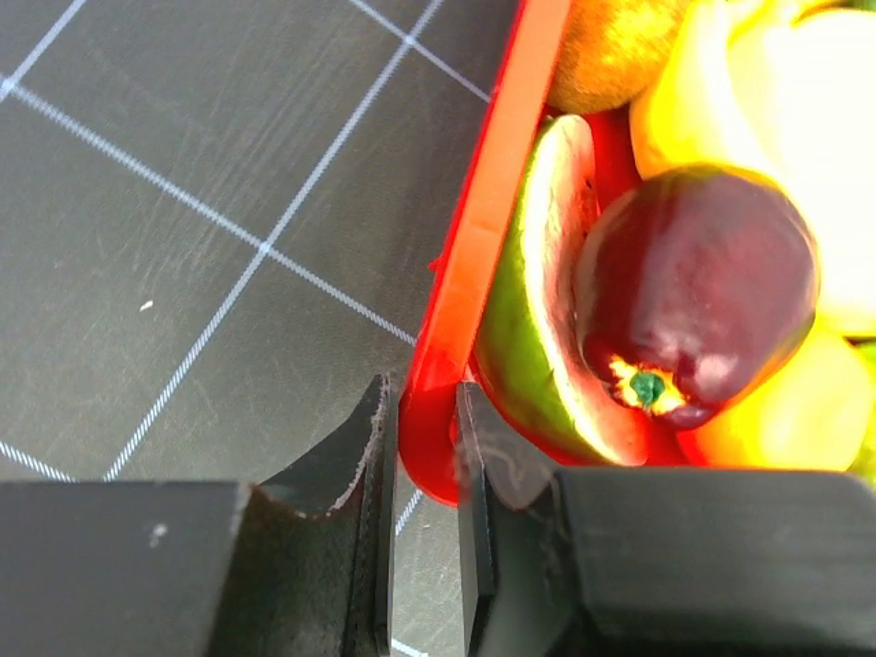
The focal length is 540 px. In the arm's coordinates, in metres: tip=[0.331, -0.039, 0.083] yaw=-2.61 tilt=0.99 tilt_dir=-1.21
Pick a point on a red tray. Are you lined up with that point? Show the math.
Red tray: at (472, 247)
Going straight down, the gripper lands at: (427, 397)
Gap right in the image ≈ 0.010 m
Gap up in the image ≈ 0.041 m
Image right, in the arm's axes = (cos(yaw), sin(yaw)) = (cos(-2.61), sin(-2.61)) = (-0.862, -0.507)
Image up, in the arm's axes = (-sin(yaw), cos(yaw)) = (0.507, -0.862)
Move = gap right × image right + gap up × image up = 0.010 × (-0.862, -0.507) + 0.041 × (0.507, -0.862) = (0.012, -0.040) m
Target = tip + move = (0.331, -0.039) + (0.012, -0.040) = (0.343, -0.079) m
Distance to move = √(0.012² + (-0.040)²) = 0.042 m
Lined up (within 0.02 m)? 0.042 ≥ 0.02, so no
